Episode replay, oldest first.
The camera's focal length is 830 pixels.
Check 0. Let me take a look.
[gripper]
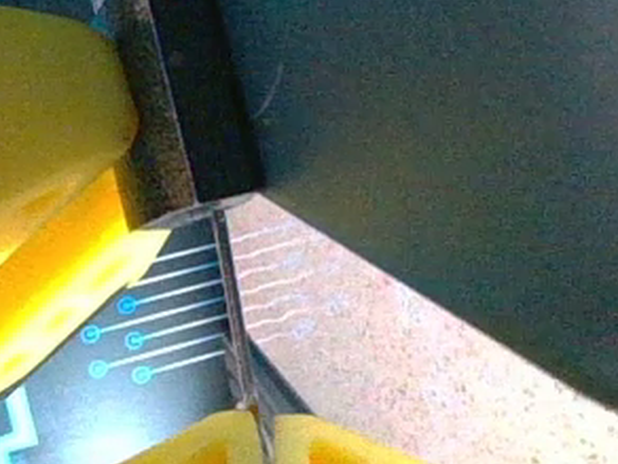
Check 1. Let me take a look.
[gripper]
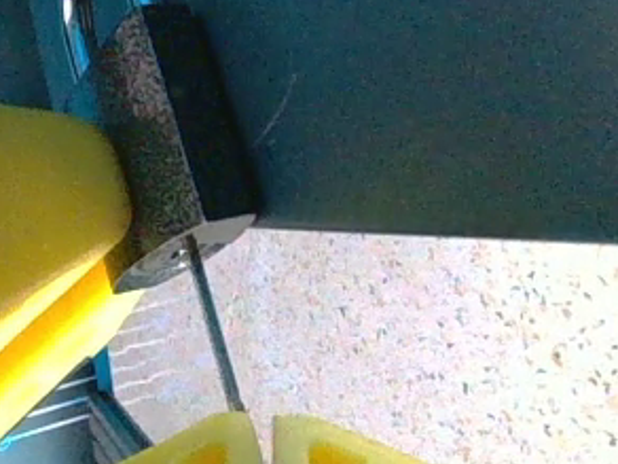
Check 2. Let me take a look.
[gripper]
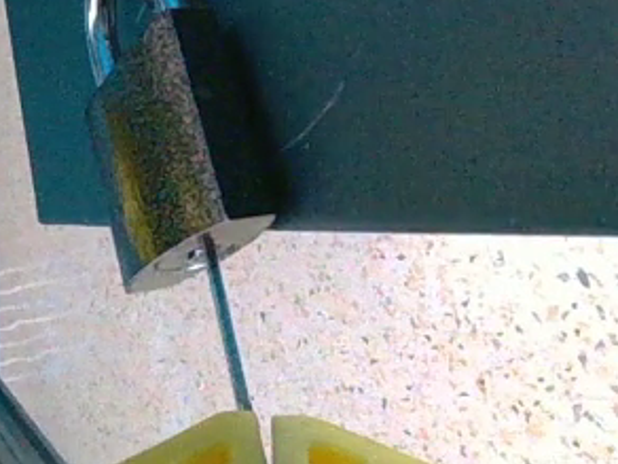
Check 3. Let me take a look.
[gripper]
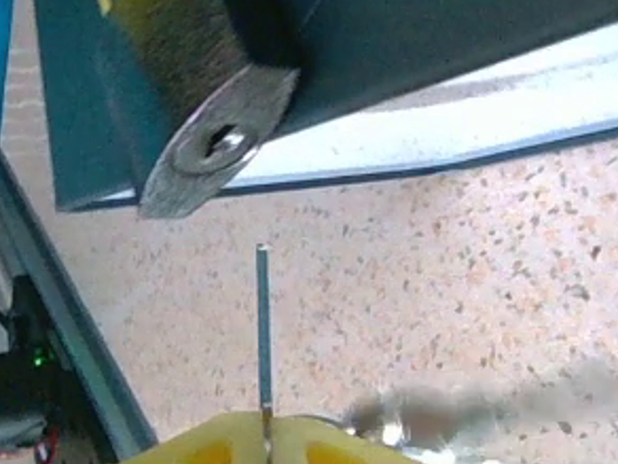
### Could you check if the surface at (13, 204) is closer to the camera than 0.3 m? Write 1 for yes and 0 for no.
0

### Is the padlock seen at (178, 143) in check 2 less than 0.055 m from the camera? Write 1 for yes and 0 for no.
0

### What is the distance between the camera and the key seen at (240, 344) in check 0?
0.784 m.

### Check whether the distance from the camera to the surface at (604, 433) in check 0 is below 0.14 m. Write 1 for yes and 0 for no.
0

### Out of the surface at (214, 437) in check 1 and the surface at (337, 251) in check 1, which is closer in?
The surface at (214, 437) in check 1.

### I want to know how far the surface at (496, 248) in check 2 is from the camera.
0.242 m.

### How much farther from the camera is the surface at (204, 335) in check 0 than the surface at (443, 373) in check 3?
0.569 m.

